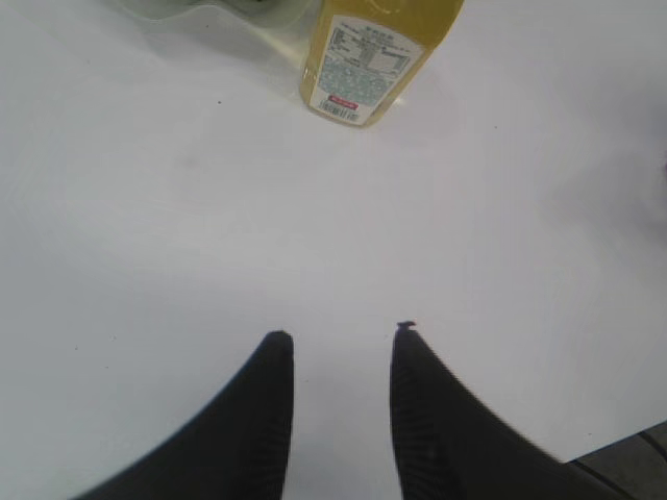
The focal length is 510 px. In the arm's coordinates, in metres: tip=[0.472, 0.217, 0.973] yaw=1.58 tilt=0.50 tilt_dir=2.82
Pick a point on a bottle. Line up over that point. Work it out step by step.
Bottle: at (370, 52)
Where the gripper would land: (280, 317)
Gap right in the picture ≈ 0.031 m
Gap up in the picture ≈ 0.129 m
Picture right, in the arm's axes = (cos(yaw), sin(yaw)) = (cos(1.58), sin(1.58)) = (-0.009, 1.000)
Picture up, in the arm's axes = (-sin(yaw), cos(yaw)) = (-1.000, -0.009)
Move = gap right × picture right + gap up × picture up = 0.031 × (-0.009, 1.000) + 0.129 × (-1.000, -0.009) = (-0.129, 0.030) m
New position = tip + move = (0.472, 0.217) + (-0.129, 0.030) = (0.343, 0.247) m
Length of the move = √((-0.129)² + 0.030²) = 0.132 m
Lined up before the move (within 0.02 m)? 0.132 ≥ 0.02, so no
